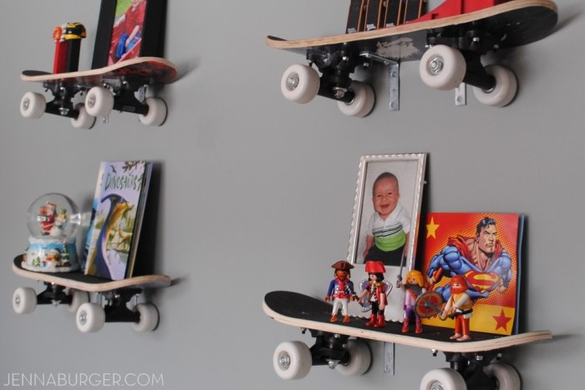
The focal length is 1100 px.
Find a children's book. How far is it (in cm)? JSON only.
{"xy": [477, 264], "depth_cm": 138.4}
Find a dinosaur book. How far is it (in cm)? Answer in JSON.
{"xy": [116, 218], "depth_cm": 187.8}
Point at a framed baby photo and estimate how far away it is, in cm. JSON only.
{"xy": [387, 209], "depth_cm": 149.1}
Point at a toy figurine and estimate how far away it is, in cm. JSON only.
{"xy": [375, 293], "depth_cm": 141.1}
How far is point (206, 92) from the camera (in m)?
1.788
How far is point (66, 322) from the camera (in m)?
2.094
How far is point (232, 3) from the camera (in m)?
1.760
